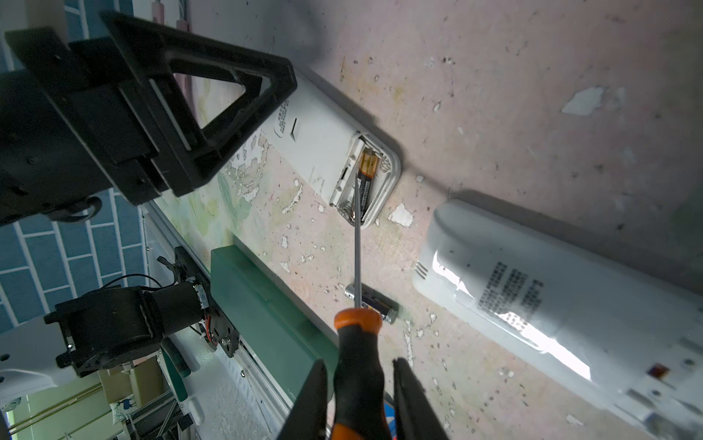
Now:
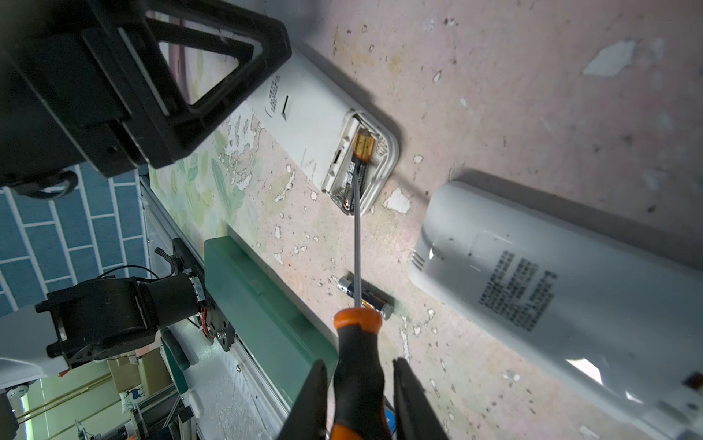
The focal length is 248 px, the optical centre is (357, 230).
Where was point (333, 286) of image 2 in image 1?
[340, 293]
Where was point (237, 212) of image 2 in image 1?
[243, 222]
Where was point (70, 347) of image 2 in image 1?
[78, 357]
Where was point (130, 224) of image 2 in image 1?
[130, 232]
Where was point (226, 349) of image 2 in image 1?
[230, 355]
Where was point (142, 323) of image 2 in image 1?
[148, 331]
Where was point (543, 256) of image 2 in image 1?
[532, 267]
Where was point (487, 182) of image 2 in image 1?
[482, 200]
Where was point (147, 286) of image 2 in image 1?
[151, 294]
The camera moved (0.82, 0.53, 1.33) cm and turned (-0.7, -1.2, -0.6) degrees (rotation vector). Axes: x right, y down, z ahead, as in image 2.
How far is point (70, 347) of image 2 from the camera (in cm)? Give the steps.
Same point in image 1: (78, 357)
Lens distortion: small, but non-square pixels can throw off triangulation
Estimated depth ≈ 24.5 cm
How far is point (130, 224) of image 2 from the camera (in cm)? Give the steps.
Same point in image 1: (130, 232)
Lens distortion: small
Corrected for the turn = (130, 232) rotated by (0.7, 1.2, 0.6) degrees = (139, 227)
Parallax in x = 139 − 130 = 9 px, too small to triangulate
Estimated depth ≈ 54.8 cm
